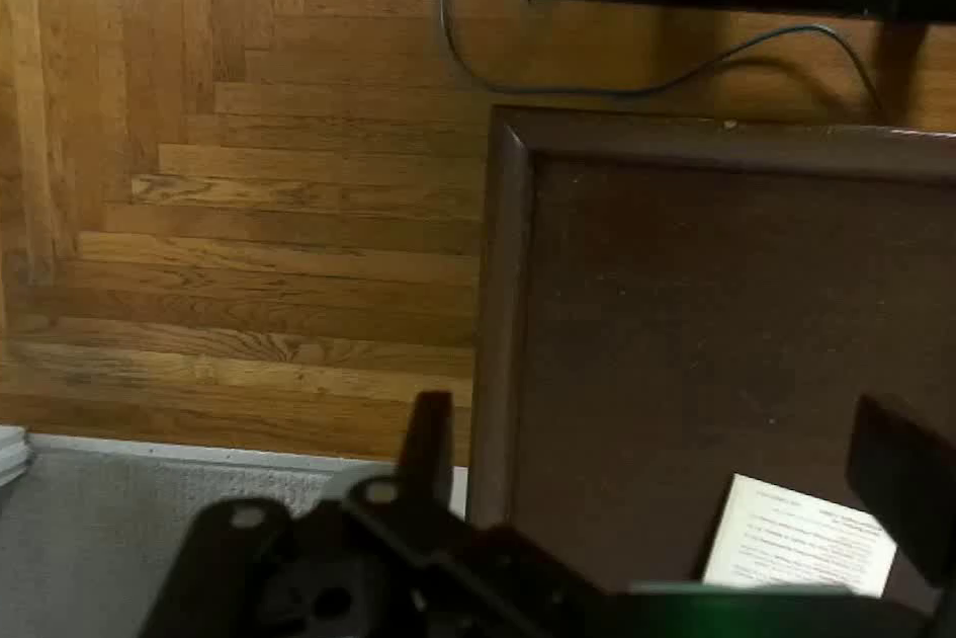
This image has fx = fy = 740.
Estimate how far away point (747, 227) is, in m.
0.524
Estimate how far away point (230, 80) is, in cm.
124.5
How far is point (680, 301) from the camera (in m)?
0.541
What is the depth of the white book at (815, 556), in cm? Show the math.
Real size ≈ 12.4 cm
Edge pixels: (720, 527), (886, 578)
Apparent size = √((886 - 720)² + (578 - 527)²) = 174 px
Distance from the camera = focal length × real size / apparent size = 740 × 12.4 / 174 = 52.7 cm
